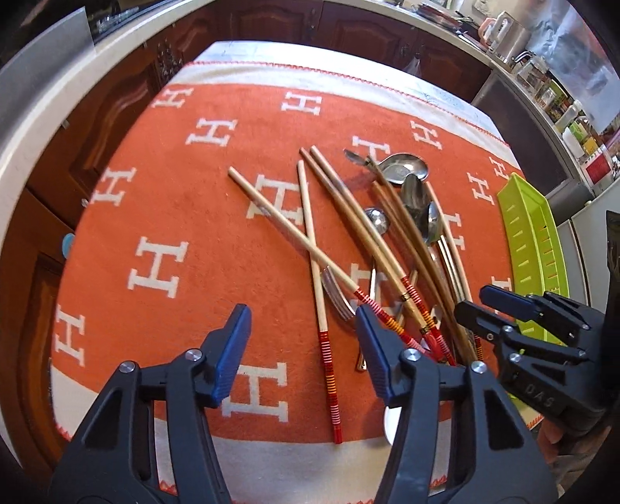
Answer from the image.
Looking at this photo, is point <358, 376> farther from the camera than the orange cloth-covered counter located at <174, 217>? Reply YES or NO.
NO
